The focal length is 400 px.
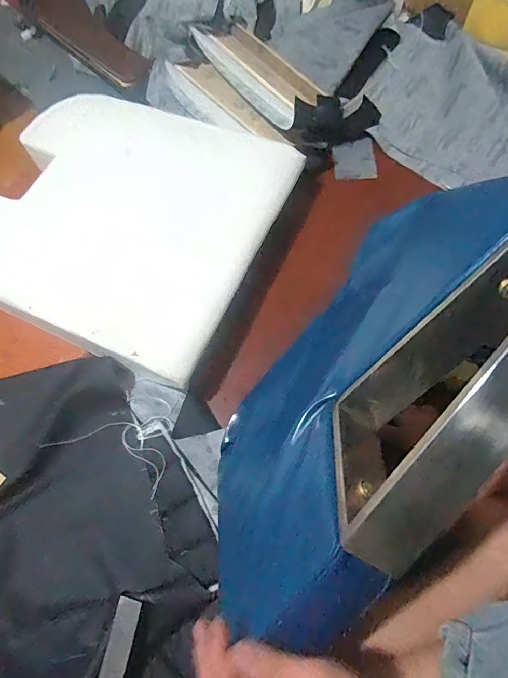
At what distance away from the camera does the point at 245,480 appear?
0.613 m

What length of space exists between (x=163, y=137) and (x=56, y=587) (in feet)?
2.573

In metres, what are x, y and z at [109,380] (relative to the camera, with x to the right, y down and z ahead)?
(-0.246, 0.071, 0.673)

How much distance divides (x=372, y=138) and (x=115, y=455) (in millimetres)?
820

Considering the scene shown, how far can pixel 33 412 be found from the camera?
65.7 cm

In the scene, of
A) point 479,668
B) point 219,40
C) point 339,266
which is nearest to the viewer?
point 479,668

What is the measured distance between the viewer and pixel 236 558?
55.8 centimetres

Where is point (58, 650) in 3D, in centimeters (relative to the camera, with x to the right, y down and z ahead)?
(-26.2, 41.6, 52.5)

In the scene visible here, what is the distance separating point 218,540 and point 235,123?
0.836 meters

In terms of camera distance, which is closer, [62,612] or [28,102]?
[62,612]

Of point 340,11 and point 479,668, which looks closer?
point 479,668

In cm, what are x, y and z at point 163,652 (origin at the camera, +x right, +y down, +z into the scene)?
(-12.5, 42.9, 54.3)

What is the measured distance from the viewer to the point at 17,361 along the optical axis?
745mm

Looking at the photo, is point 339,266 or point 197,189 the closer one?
point 197,189

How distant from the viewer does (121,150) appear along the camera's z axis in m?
0.792

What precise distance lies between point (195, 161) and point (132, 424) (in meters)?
0.495

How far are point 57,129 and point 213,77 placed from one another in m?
0.367

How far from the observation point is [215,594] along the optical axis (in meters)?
0.532

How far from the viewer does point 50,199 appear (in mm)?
767

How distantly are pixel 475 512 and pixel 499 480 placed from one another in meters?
0.051

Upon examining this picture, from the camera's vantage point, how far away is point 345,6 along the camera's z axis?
955mm

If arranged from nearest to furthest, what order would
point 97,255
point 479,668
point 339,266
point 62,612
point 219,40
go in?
point 479,668 < point 62,612 < point 97,255 < point 339,266 < point 219,40

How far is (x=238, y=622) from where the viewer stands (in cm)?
50.9
